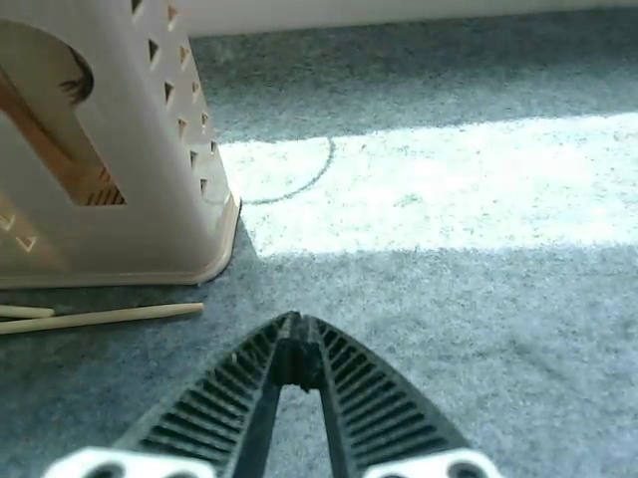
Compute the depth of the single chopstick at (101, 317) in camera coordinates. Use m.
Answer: 0.211
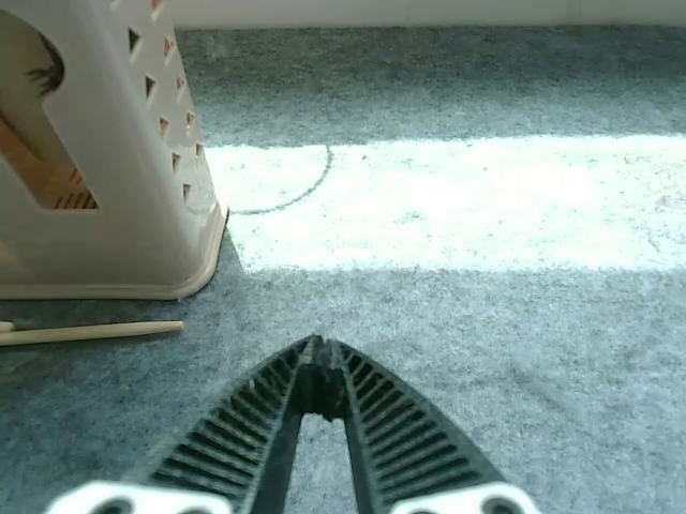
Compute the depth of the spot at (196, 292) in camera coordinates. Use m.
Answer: 0.225
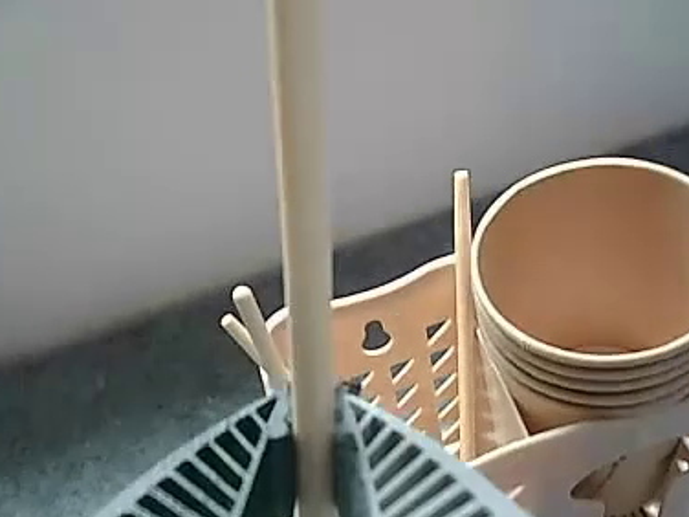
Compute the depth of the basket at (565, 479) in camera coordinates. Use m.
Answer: 0.253
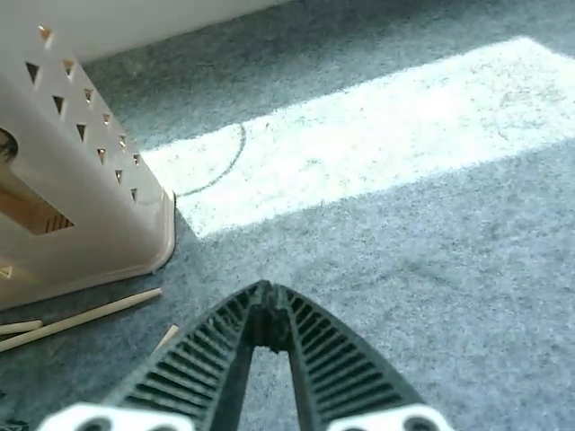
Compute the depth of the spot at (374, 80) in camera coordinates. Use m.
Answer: 0.316
